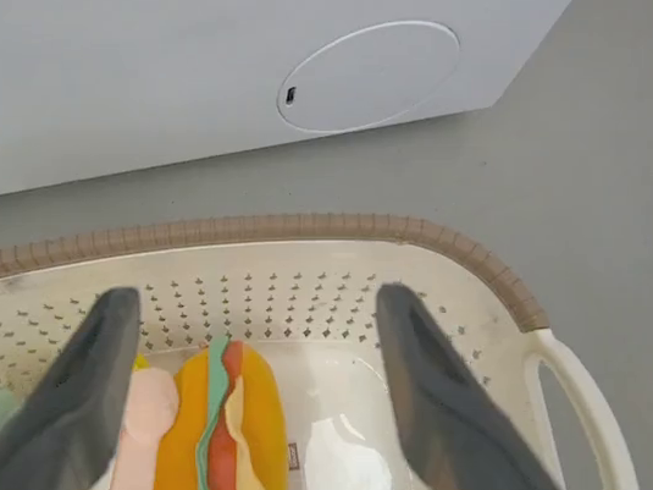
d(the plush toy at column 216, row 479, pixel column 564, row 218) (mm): 326
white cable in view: 0.
